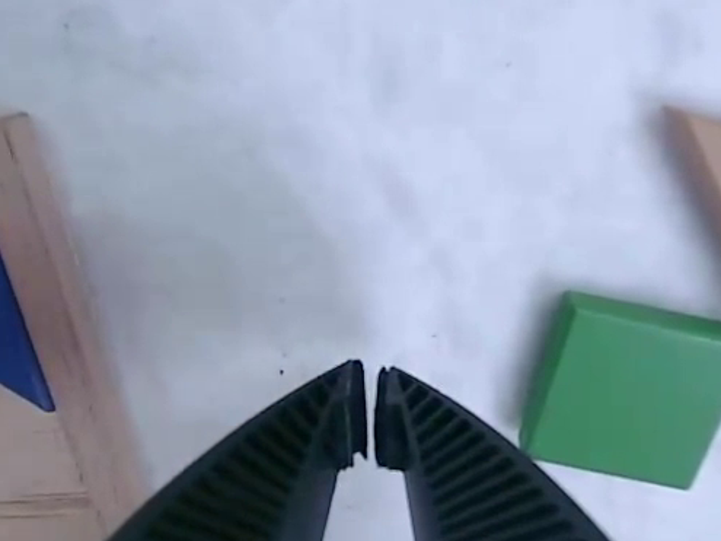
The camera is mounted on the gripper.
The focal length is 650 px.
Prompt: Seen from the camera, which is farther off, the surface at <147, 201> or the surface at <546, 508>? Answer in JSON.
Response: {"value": "surface at <147, 201>"}

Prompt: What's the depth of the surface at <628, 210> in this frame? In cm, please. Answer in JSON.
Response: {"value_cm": 11.9}

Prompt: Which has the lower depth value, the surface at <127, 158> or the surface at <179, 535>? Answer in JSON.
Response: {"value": "surface at <179, 535>"}

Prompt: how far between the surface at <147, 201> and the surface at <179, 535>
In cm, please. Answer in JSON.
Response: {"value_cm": 6.6}

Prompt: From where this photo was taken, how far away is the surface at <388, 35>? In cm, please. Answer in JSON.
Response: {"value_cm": 11.2}

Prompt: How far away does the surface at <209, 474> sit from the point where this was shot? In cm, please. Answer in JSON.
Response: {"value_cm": 9.5}

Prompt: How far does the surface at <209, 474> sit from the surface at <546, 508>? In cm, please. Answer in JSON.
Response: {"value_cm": 4.7}

